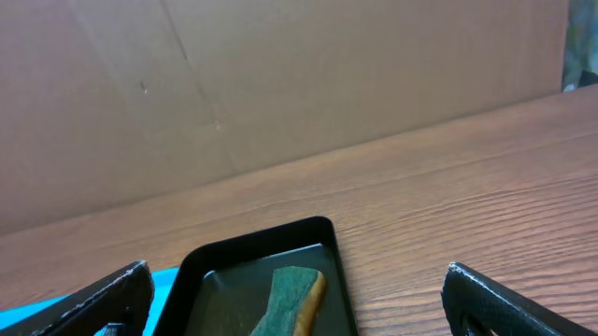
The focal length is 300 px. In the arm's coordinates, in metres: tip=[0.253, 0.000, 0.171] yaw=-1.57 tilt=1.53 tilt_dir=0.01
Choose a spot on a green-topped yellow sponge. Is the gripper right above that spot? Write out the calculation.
Green-topped yellow sponge: at (297, 289)
Where the gripper would land: below the image
Offset right in the image: about -0.045 m
Offset up in the image: about 0.138 m
Image right, in the arm's axes = (cos(yaw), sin(yaw)) = (cos(-1.57), sin(-1.57)) = (0.001, -1.000)
Image up, in the arm's axes = (-sin(yaw), cos(yaw)) = (1.000, 0.001)
Move = offset right * image right + offset up * image up = -0.045 * (0.001, -1.000) + 0.138 * (1.000, 0.001) = (0.138, 0.045) m
New position = tip + move = (0.253, 0.000) + (0.138, 0.045) = (0.391, 0.045) m
Distance to move = sqrt(0.138^2 + 0.045^2) = 0.145 m
Lined up (within 0.02 m)? 0.145 >= 0.02, so no
